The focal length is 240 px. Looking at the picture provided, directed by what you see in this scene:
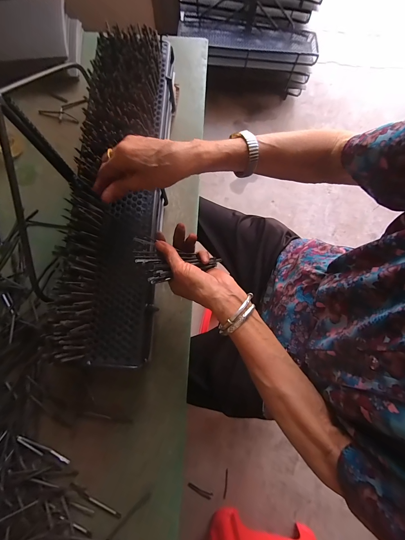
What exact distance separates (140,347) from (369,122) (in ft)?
5.42

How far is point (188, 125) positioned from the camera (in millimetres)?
542

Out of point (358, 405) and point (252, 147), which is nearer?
point (358, 405)

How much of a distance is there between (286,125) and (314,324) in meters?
1.32

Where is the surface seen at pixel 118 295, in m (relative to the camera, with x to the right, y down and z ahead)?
(-0.134, 0.041, 0.377)

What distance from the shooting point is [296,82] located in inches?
47.87

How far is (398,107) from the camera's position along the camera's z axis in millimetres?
1461

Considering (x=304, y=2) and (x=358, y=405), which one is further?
(x=304, y=2)

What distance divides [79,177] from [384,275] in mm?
424

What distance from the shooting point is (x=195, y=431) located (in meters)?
0.92

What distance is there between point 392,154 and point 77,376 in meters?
0.55

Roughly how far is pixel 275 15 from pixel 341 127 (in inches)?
23.69

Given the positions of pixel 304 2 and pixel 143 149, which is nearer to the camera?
pixel 143 149

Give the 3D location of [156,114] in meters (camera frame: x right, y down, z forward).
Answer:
(-0.084, -0.283, 0.435)

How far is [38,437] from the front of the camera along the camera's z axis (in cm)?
39.7

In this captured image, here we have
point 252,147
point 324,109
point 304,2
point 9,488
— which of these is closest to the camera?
point 252,147

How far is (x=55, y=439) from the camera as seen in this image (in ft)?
1.32

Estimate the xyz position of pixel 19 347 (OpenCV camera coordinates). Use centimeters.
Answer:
(-32.2, 13.7, 41.3)

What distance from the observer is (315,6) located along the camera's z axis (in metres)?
1.11

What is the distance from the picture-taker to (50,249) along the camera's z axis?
0.47 m

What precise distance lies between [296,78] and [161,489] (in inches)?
64.06

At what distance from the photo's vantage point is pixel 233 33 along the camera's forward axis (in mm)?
1212

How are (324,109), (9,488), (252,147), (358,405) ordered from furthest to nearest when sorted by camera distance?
(324,109), (9,488), (252,147), (358,405)
